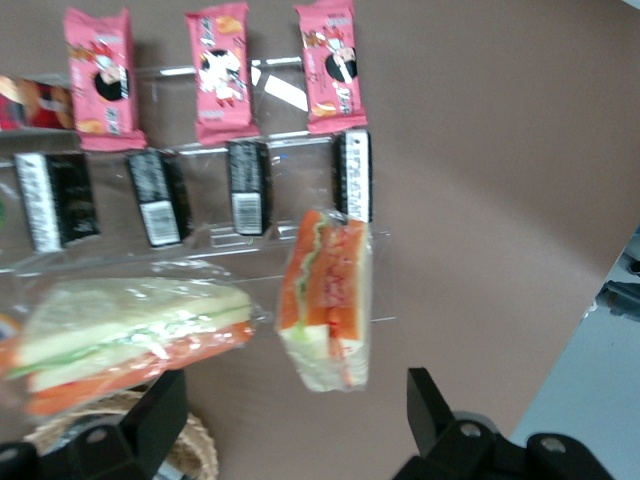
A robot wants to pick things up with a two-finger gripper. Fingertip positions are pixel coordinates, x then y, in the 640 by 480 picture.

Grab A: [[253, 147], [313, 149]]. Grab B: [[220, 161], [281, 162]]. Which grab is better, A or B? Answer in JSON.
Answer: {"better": "B", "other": "finger_hits_object"}

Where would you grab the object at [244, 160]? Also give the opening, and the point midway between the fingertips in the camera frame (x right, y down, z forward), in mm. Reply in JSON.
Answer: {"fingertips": [[220, 191], [284, 188]], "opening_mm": 54, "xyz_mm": [-61, -42, 325]}

